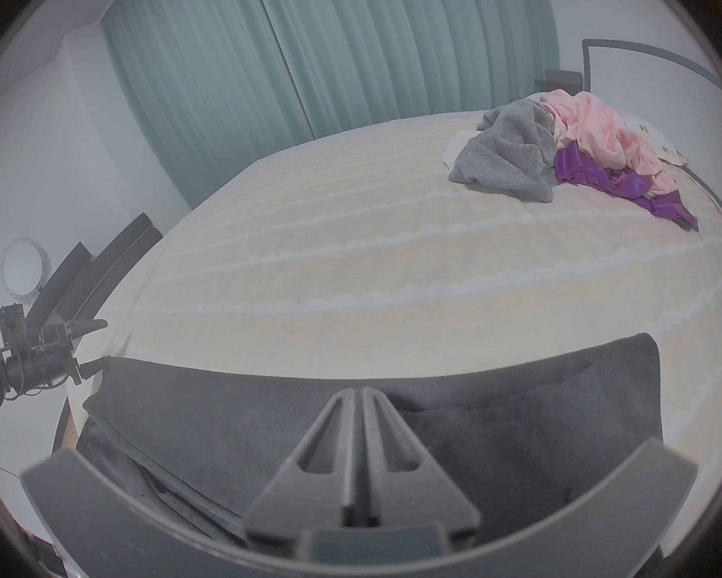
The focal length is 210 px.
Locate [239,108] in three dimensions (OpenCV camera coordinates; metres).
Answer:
(-0.864, -1.292, 1.065)

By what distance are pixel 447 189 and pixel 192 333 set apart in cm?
37.6

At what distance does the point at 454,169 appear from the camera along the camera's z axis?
262 mm

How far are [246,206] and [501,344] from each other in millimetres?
557

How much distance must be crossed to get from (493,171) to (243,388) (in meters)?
0.347

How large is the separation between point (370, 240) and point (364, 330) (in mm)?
109

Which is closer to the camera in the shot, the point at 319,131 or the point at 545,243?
the point at 545,243

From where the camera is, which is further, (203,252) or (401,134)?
(401,134)

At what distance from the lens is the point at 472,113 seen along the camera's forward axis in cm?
67.4

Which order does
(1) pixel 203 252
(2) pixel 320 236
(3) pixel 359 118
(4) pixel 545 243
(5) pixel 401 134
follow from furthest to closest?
(3) pixel 359 118
(5) pixel 401 134
(1) pixel 203 252
(2) pixel 320 236
(4) pixel 545 243

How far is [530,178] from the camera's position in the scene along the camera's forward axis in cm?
19.3

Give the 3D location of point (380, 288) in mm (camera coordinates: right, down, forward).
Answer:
(17, -1, 179)

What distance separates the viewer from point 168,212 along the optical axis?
5.288 ft

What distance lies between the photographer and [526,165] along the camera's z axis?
0.197m

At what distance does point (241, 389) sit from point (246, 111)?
5.880ft

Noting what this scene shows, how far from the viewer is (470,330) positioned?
134 millimetres

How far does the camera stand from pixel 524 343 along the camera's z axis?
11.6 cm

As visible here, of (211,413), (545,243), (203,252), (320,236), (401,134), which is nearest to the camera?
(211,413)

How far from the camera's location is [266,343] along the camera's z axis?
17.0 centimetres

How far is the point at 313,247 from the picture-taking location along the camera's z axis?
24.5 cm

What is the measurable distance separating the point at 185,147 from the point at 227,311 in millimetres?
2226

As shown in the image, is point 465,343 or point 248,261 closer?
point 465,343

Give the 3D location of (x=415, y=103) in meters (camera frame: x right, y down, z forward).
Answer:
(0.340, -1.111, 0.983)
